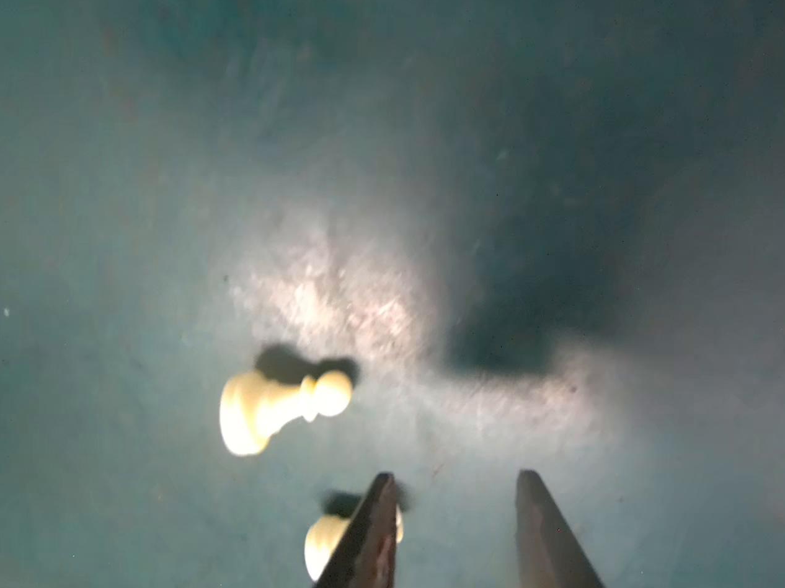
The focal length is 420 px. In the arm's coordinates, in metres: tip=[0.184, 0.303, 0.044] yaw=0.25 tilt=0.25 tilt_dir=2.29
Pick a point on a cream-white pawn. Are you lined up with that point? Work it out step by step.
Cream-white pawn: at (260, 403)
Going straight down, the gripper lands at: (459, 408)
Error right in the picture ≈ -0.060 m
Error up in the picture ≈ 0.003 m
Picture right, in the arm's axes = (cos(yaw), sin(yaw)) = (cos(0.25), sin(0.25)) = (0.969, 0.247)
Picture up, in the arm's axes = (-sin(yaw), cos(yaw)) = (-0.247, 0.969)
Move = error right × picture right + error up × picture up = -0.060 × (0.969, 0.247) + 0.003 × (-0.247, 0.969) = (-0.059, -0.012) m
Goal = tip + move = (0.184, 0.303) + (-0.059, -0.012) = (0.125, 0.291) m
Distance to move = √((-0.059)² + (-0.012)²) = 0.060 m
Lined up (within 0.02 m)? 0.060 ≥ 0.02, so no
